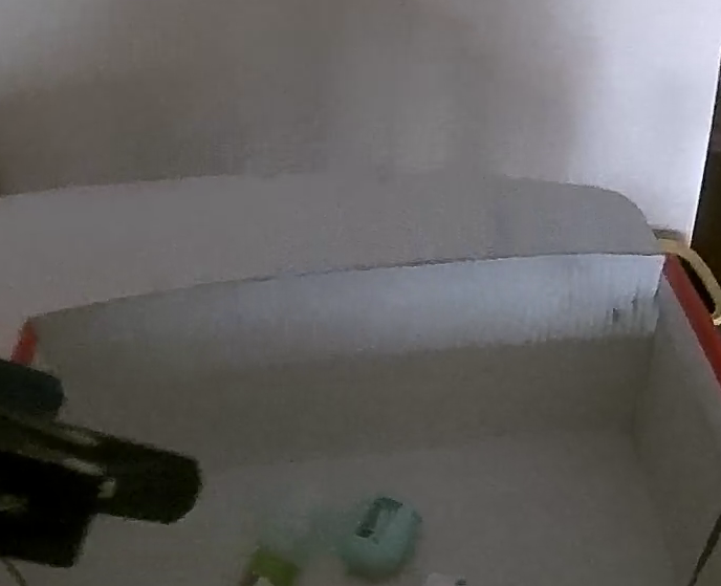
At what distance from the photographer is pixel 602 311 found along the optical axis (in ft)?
1.073

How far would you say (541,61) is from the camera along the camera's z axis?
46.65 inches

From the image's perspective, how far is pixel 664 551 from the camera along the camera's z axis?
0.311 meters

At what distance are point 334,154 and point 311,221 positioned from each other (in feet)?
2.580

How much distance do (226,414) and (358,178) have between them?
292 millimetres

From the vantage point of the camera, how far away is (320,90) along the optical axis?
1.247 metres

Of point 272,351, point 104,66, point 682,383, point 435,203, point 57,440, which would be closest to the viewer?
point 57,440

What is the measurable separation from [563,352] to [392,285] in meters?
0.085

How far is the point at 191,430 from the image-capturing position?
1.157 ft

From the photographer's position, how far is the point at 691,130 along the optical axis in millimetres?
1220

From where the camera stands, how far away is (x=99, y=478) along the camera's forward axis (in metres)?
0.141

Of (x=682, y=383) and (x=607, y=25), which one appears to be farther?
(x=607, y=25)

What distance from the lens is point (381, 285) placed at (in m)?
0.318

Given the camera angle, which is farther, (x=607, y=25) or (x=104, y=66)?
(x=104, y=66)

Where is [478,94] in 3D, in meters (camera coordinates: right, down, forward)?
(0.186, -0.325, 1.229)

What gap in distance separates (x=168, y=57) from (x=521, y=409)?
1.050 metres

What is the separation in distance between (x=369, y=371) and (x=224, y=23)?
99.1cm

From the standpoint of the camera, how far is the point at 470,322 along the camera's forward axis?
1.081 feet

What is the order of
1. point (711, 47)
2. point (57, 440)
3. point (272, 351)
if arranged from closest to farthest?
1. point (57, 440)
2. point (272, 351)
3. point (711, 47)

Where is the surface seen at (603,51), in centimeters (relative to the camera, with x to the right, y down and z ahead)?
(37.6, -39.5, 116.2)

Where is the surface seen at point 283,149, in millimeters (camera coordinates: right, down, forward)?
(-130, -247, 1315)

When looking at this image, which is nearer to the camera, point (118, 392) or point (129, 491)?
point (129, 491)

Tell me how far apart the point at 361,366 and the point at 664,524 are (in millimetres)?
153
